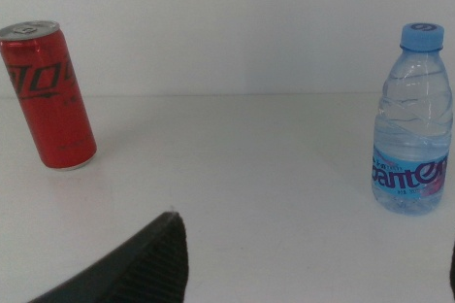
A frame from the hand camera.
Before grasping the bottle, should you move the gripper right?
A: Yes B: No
A
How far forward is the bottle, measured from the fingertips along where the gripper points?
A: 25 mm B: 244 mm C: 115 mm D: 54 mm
B
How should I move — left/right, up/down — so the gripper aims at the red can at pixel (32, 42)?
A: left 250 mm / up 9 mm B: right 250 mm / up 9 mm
A
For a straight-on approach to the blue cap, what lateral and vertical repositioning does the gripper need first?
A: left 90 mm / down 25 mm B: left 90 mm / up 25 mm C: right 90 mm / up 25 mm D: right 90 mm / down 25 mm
C
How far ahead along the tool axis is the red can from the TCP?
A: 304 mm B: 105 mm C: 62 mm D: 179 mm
A
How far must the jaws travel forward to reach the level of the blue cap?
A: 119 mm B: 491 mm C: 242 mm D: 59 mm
C
